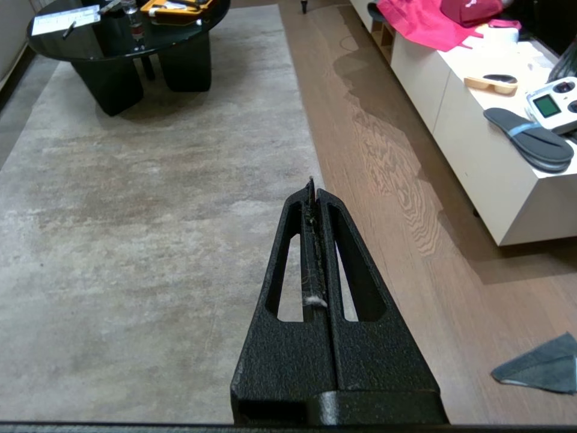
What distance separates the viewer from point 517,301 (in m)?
1.207

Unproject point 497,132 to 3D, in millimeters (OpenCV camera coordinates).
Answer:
(612, -244, 1148)

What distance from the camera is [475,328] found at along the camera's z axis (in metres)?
1.156

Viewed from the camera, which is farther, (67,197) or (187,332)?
(67,197)

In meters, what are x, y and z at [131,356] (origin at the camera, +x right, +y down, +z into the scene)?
(-0.472, 0.422, 1.137)

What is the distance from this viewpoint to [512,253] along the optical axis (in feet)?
4.349

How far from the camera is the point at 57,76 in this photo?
2273mm

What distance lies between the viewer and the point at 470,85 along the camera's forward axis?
1284mm

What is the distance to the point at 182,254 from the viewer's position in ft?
4.523

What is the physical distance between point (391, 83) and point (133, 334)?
5.612 ft

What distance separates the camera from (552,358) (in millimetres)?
1081

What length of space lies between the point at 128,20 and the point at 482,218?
5.472ft

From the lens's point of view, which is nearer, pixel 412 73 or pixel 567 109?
pixel 567 109

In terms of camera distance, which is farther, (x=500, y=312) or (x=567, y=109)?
(x=500, y=312)

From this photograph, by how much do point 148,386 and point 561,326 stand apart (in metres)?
1.217

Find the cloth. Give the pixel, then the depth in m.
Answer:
[562, 368], 1.058 m

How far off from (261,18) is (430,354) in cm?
239.7

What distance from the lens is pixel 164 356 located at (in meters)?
1.134
